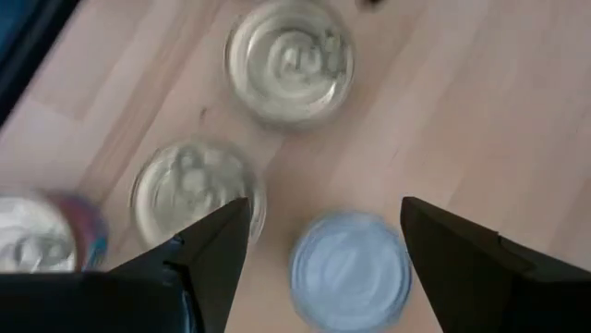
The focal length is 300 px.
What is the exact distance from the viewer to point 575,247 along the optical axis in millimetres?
249

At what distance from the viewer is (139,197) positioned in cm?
19.2

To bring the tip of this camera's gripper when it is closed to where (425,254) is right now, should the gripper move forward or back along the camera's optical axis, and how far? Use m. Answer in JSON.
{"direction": "back", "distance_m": 0.018}

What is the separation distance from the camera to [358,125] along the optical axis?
24.1 centimetres

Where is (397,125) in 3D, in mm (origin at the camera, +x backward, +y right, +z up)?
(-243, 85, 33)

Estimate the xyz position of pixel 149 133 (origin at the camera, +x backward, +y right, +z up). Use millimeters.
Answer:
(-232, -111, 25)

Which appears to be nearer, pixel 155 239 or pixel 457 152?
pixel 155 239

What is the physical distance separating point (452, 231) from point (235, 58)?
0.544 ft

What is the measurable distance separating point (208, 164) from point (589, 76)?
32.0 centimetres

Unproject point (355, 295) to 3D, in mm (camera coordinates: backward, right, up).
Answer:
(-208, 43, -90)

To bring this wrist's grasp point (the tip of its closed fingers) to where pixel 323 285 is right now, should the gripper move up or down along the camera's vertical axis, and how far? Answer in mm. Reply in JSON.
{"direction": "down", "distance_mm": 64}

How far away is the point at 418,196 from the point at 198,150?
0.174m

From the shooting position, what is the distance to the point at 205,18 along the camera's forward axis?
0.235 m

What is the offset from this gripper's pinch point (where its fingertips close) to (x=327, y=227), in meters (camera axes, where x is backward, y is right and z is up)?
(-0.100, 0.014, -0.024)

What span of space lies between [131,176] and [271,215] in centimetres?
11.2

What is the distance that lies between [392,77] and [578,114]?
0.533ft

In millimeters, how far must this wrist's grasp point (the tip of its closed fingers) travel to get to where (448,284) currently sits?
45

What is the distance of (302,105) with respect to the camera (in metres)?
0.199

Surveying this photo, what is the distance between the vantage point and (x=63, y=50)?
0.752ft

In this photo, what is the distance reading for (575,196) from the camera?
25.0 centimetres

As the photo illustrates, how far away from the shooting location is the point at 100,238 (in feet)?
0.706

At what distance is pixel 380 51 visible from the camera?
243 mm

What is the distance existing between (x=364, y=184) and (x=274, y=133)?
82 millimetres

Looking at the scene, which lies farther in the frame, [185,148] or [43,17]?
[43,17]

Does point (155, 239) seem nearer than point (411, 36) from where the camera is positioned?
Yes
